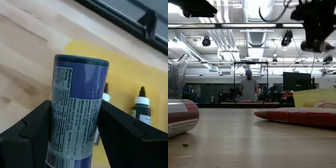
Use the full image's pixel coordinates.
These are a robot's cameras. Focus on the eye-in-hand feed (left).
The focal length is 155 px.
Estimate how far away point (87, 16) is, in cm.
36.6
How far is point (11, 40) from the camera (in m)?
0.321
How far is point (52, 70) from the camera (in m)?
0.322
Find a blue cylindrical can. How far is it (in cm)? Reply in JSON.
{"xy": [76, 122], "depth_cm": 8.8}
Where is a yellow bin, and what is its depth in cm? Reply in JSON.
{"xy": [157, 93], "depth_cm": 33.5}
